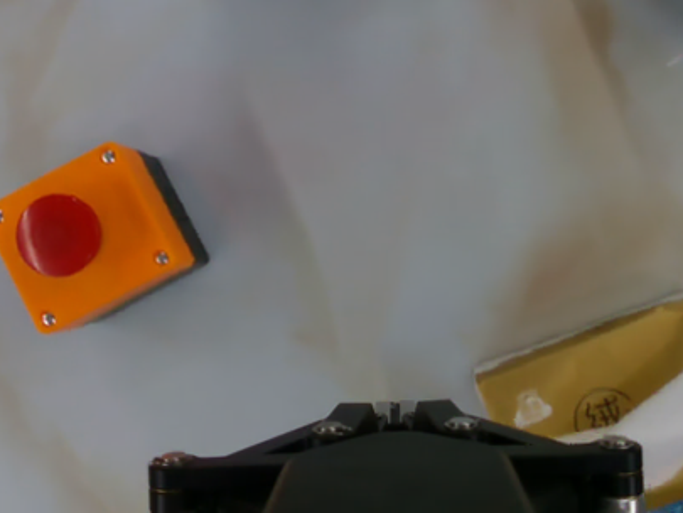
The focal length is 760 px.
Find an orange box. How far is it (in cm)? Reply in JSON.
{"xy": [93, 233], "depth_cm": 37.1}
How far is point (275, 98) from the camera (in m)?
0.455
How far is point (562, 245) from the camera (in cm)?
44.6
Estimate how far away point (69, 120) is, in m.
0.457
